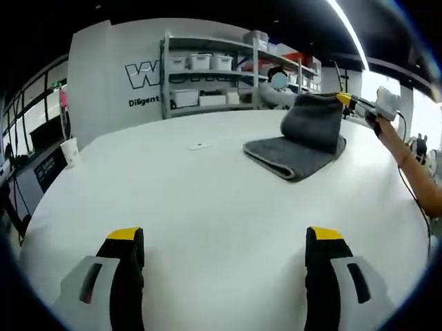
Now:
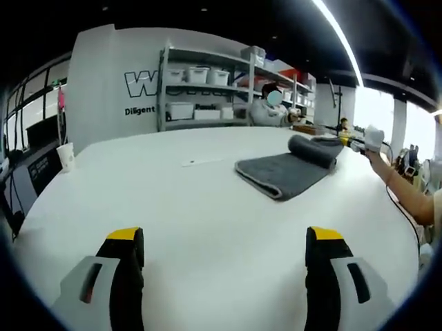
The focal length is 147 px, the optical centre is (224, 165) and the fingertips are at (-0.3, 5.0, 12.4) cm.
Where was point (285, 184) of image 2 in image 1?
[297, 165]
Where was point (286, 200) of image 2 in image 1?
[298, 180]
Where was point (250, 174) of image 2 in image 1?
[260, 154]
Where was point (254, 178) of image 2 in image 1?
[264, 158]
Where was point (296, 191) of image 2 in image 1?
[309, 171]
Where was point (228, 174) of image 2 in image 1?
[236, 155]
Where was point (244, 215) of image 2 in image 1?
[254, 197]
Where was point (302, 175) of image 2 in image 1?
[314, 155]
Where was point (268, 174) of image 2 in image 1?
[279, 154]
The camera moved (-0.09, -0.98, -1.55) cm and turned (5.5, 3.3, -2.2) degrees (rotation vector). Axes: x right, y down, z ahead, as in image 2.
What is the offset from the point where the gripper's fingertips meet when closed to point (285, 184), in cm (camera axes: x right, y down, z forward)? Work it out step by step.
In image 1: (297, 165)
Lens distortion: small
Without the rotation = (297, 165) rotated by (-5.5, -3.3, 2.2) degrees = (287, 182)
Shift in x = 287 − 285 = 2 px, too small to triangulate
Depth ≈ 26.1 cm
Right of the camera ≈ 11.7 cm
Down from the camera ≈ 3.6 cm
From the fingertips = (right, down, depth) − fingertips = (11.7, 3.6, 26.1) − (-0.3, 5.0, 12.4) = (12.0, -1.4, 13.7) cm
If I closed now, would that point be between the fingertips? no
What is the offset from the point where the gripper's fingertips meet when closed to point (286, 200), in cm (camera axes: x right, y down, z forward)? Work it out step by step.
In image 1: (298, 180)
Lens distortion: small
Without the rotation = (298, 180) rotated by (-5.5, -3.3, 2.2) degrees = (288, 197)
Shift in y = 197 − 200 = -3 px, too small to triangulate
Depth ≈ 23.7 cm
Right of the camera ≈ 10.9 cm
Down from the camera ≈ 6.0 cm
From the fingertips = (right, down, depth) − fingertips = (10.9, 6.0, 23.7) − (-0.3, 5.0, 12.4) = (11.2, 1.0, 11.3) cm
If I closed now, would that point be between the fingertips? no
